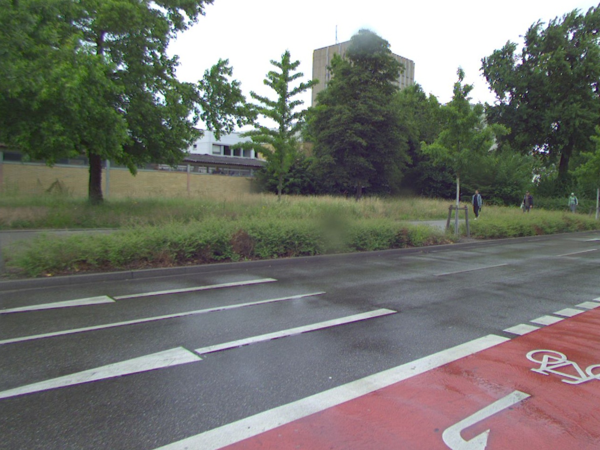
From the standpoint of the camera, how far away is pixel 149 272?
8960mm

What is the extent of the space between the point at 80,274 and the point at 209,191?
82.4 feet

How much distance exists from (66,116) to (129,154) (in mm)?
5704

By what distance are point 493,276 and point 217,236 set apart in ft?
19.2

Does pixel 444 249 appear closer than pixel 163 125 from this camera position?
Yes

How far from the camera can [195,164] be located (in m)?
32.3

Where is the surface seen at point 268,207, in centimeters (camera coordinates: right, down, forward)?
(-135, -75, 2043)

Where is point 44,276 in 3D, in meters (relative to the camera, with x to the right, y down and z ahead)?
(-4.29, 0.81, 8.29)

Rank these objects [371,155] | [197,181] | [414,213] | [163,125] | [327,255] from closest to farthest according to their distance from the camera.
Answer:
[327,255] → [163,125] → [414,213] → [371,155] → [197,181]

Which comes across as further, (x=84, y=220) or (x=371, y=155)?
(x=371, y=155)

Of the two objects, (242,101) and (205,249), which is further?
(242,101)

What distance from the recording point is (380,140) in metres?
27.7

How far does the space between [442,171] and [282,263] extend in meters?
32.2

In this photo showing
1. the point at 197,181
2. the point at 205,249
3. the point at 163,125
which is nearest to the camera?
the point at 205,249

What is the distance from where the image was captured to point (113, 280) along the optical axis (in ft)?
27.9

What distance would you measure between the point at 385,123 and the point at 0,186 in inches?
838

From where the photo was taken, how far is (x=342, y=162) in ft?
95.5

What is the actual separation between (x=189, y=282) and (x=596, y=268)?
30.1ft

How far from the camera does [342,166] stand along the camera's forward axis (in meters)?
28.6

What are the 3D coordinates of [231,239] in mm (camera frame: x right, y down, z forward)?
(-1486, 293, 10451)

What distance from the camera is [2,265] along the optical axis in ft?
27.9

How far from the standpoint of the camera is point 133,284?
8.23 metres

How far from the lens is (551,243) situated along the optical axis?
640 inches
